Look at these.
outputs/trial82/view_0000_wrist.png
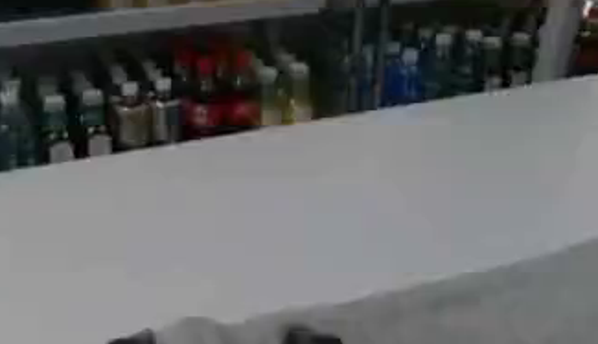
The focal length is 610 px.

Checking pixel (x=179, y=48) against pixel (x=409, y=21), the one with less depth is pixel (x=179, y=48).
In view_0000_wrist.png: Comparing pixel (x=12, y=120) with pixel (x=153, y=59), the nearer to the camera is pixel (x=12, y=120).
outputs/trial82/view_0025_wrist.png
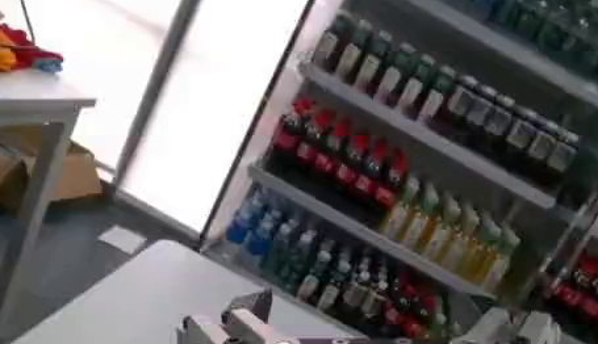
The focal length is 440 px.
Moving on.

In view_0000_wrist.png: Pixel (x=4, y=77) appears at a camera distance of 1.014 m.
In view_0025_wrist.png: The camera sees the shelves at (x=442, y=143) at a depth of 1.280 m.
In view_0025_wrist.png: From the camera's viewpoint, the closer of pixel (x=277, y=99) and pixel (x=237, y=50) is pixel (x=277, y=99).
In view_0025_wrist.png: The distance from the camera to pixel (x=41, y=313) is 1.439 m.
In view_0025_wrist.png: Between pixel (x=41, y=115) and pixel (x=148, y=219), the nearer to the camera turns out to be pixel (x=41, y=115).
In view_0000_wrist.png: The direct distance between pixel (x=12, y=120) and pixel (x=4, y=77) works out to 0.097 m.
